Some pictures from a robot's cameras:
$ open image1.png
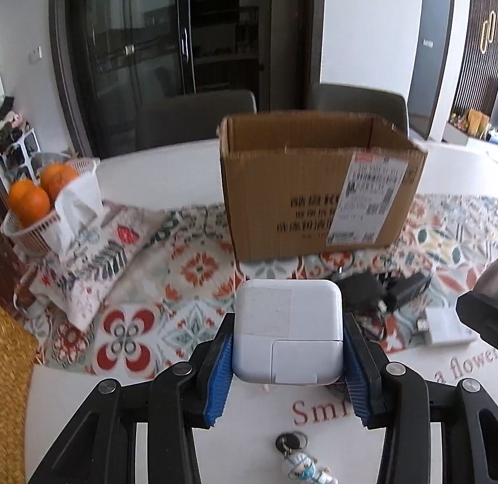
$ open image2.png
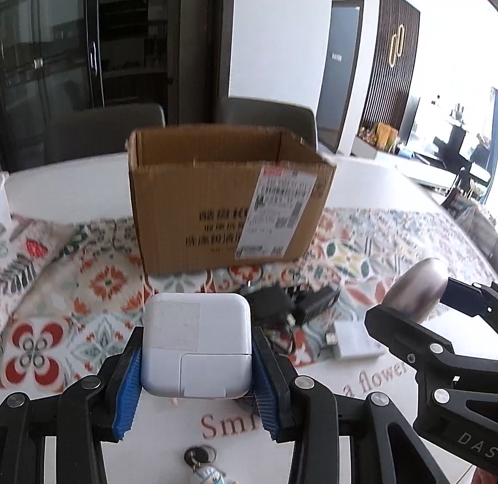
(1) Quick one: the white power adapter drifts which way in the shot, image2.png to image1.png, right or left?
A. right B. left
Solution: A.
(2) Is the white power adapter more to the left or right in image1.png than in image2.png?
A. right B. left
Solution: A.
